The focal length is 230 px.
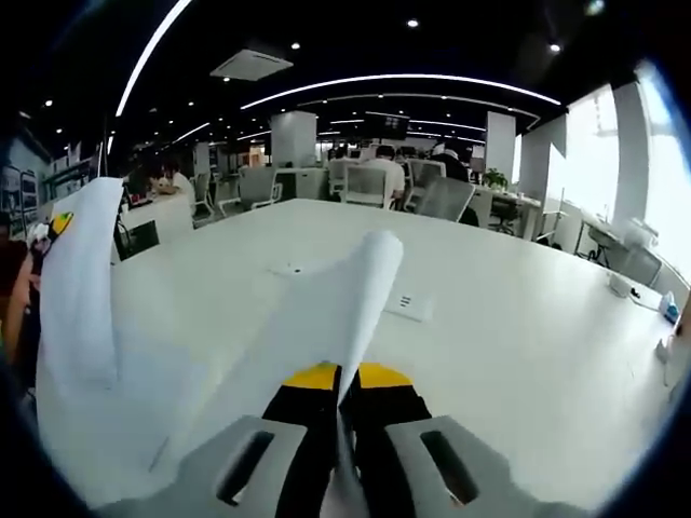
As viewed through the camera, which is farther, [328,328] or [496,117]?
[496,117]

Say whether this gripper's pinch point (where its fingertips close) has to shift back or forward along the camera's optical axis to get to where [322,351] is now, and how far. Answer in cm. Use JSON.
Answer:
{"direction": "forward", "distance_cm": 11.7}

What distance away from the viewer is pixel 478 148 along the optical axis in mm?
4968

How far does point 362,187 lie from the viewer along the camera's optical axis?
2.12 meters

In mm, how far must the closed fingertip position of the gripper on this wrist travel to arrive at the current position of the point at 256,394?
137

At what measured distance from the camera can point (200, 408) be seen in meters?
0.15

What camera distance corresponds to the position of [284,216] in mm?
790

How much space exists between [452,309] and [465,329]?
48 mm

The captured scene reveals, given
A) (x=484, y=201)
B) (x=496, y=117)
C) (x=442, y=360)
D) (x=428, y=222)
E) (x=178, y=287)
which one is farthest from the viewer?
(x=496, y=117)

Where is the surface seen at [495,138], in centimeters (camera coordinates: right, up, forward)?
(346.9, 289.1, 387.0)

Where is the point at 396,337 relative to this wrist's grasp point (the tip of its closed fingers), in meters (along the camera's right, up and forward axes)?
(0.052, -0.038, 0.140)

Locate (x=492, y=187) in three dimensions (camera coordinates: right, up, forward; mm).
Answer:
(2083, 1071, 2614)

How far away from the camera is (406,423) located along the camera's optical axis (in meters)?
0.07

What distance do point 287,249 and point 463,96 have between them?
5345mm

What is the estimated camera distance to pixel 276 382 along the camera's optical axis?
0.20m

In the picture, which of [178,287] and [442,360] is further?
[178,287]

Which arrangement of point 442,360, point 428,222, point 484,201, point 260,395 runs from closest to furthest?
point 260,395, point 442,360, point 428,222, point 484,201

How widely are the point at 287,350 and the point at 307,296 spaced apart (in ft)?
0.38

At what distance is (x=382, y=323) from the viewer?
0.963 feet

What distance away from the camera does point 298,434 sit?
2.64 inches

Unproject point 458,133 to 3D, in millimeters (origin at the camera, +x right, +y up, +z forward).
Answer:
(3124, 3606, 5026)

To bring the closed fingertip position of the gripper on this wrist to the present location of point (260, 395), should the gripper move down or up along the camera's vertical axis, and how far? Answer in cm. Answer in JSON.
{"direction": "down", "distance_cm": 7.5}

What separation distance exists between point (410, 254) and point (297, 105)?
669.9cm

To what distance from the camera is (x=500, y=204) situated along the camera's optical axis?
2968 millimetres

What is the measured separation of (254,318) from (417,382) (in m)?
0.23

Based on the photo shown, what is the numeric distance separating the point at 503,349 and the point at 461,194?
0.79m

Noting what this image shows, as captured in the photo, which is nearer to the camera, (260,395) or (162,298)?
(260,395)
